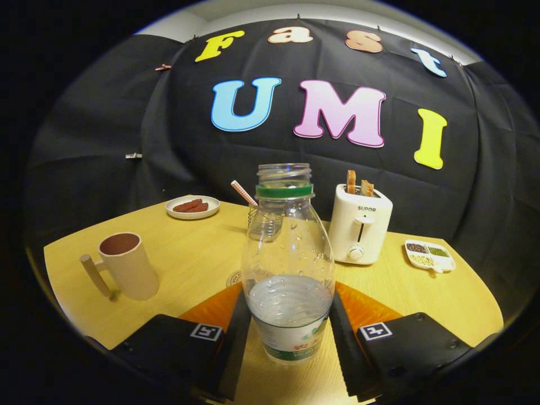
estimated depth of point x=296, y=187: 93 millimeters
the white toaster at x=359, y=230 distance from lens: 345 millimeters
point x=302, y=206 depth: 96 millimeters
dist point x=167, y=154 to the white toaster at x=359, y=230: 1111 millimeters
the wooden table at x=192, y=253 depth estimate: 390 millimeters
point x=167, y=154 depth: 978 millimeters
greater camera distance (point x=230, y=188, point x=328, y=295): point x=230, y=188
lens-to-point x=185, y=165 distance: 940 millimeters
